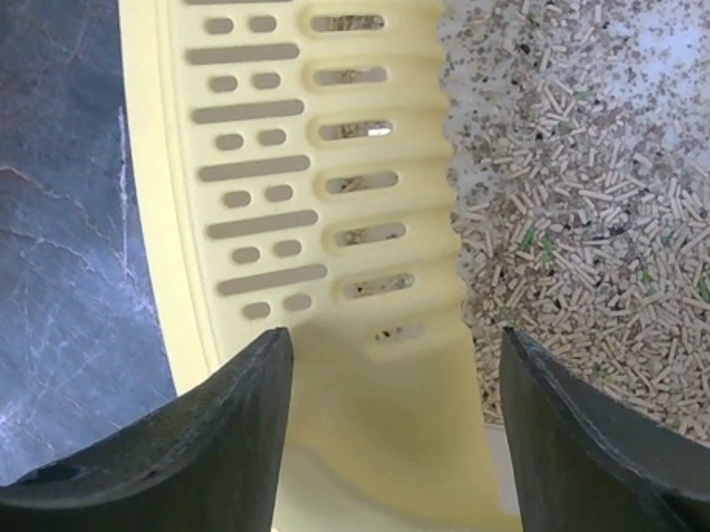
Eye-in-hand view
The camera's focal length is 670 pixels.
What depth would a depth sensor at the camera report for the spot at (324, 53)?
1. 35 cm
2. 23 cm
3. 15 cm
3
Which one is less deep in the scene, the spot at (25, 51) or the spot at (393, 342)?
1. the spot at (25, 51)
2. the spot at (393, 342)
2
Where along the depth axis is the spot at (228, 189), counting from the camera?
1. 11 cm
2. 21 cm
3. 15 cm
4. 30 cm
3
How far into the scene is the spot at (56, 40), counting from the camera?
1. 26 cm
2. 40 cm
1
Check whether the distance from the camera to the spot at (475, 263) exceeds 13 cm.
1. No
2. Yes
2
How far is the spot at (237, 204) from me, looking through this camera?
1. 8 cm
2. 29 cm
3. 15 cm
3
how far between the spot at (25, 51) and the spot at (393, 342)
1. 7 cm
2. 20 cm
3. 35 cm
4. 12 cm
2
